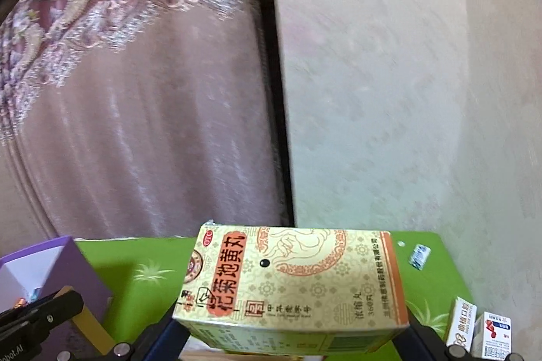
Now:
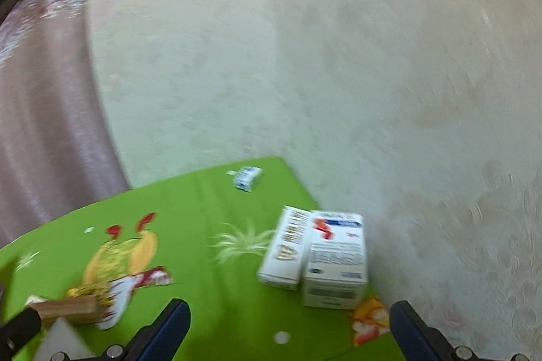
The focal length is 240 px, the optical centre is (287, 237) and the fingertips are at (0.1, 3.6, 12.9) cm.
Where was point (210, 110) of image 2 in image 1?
[394, 180]
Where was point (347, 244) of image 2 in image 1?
[503, 343]
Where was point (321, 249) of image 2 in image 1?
[490, 346]
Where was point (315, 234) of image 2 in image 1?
[486, 332]
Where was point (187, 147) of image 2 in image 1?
[365, 209]
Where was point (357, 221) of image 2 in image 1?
[508, 324]
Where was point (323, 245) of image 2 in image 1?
[491, 342]
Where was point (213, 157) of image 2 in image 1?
[384, 223]
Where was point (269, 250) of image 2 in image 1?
[448, 336]
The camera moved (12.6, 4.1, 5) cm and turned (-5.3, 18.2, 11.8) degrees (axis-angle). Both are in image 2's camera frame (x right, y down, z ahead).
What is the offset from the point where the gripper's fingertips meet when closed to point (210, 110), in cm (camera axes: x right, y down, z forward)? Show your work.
Match in image 1: (394, 180)
Lens distortion: too large to triangulate
Depth by eye ≈ 26.5 cm
Right of the camera ≈ -9.9 cm
Down from the camera ≈ -16.3 cm
From the fingertips = (right, down, depth) - fingertips = (-9.9, -16.3, 26.5) - (0.1, 3.6, 12.9) = (-10.0, -19.9, 13.6) cm
Between the fingers? no
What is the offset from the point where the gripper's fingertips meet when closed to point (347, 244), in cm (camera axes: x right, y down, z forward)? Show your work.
Match in image 1: (503, 343)
Lens distortion: too large to triangulate
Depth by eye ≈ 16.2 cm
Right of the camera = (x - centre x) · depth / focal length = (347 - 287) · 16.2 / 240 = 4.0 cm
Down from the camera = (y - centre y) · depth / focal length = (244 - 237) · 16.2 / 240 = 0.5 cm
From the fingertips = (right, down, depth) - fingertips = (4.0, 0.5, 16.2) - (0.1, 3.6, 12.9) = (3.9, -3.1, 3.3) cm
Between the fingers? no
